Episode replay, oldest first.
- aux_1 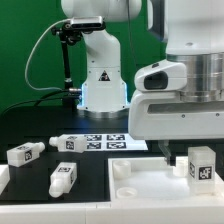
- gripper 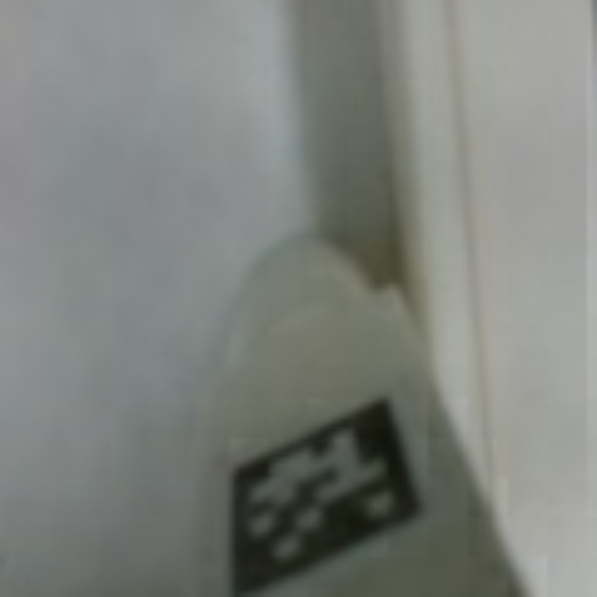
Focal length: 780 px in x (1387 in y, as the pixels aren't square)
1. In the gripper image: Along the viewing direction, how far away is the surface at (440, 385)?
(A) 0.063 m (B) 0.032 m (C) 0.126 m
(C) 0.126 m
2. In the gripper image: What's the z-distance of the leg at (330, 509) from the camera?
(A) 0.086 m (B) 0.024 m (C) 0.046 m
(A) 0.086 m
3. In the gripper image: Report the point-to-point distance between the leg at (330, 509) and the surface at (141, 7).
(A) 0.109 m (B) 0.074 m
(B) 0.074 m
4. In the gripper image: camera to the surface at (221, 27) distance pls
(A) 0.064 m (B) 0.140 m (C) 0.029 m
(B) 0.140 m
